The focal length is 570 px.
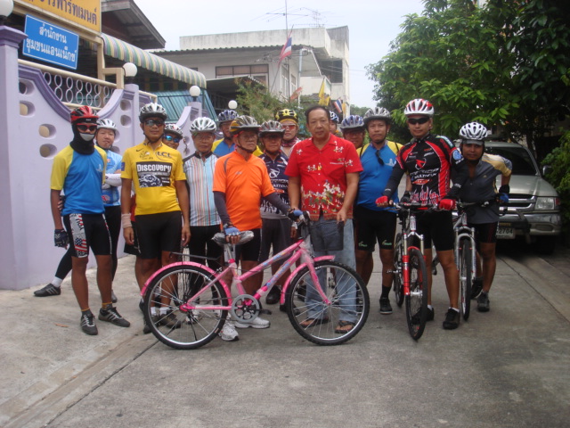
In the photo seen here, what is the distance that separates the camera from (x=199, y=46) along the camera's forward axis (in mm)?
36531

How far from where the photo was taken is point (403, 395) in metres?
3.94

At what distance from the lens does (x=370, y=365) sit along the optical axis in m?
4.54

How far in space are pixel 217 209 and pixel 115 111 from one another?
4.33 metres

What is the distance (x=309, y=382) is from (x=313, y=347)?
81 centimetres

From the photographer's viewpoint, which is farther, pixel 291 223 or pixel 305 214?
pixel 291 223

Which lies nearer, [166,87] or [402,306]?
[402,306]

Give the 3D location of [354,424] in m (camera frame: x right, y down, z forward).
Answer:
(0.43, 1.31, 3.53)

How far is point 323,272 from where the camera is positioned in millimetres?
5133

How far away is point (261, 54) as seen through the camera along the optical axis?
27.6 metres

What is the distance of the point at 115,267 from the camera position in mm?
6391

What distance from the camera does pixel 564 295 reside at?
6.67 metres

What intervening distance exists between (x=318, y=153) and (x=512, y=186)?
516 centimetres

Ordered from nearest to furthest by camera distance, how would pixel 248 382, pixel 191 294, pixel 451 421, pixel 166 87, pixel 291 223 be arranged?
pixel 451 421
pixel 248 382
pixel 191 294
pixel 291 223
pixel 166 87

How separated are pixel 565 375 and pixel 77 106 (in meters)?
6.78

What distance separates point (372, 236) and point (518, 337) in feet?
5.49

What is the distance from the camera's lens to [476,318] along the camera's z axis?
580 centimetres

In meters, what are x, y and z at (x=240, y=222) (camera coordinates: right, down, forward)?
(-0.42, 0.08, 5.38)

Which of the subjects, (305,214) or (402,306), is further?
(402,306)

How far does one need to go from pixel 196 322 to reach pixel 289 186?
61.0 inches

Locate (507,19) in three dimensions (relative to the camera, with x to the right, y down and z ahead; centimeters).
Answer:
(437, -383, 1116)

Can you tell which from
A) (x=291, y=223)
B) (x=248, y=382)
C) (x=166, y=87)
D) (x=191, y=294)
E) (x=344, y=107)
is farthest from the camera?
(x=344, y=107)

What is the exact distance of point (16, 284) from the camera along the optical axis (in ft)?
20.7
